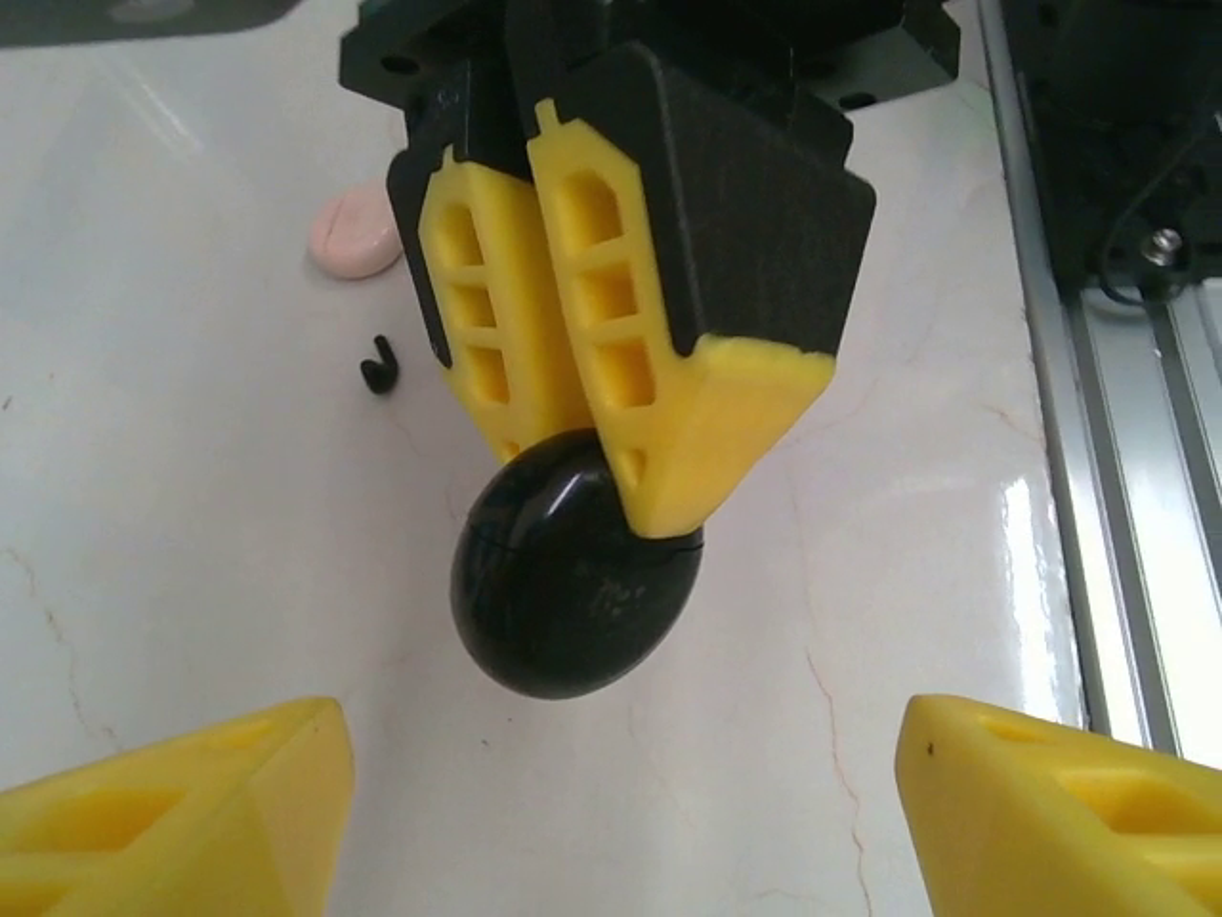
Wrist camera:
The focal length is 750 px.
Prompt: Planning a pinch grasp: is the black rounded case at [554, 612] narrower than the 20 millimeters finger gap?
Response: Nope

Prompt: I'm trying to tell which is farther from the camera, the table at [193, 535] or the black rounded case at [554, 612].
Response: The table

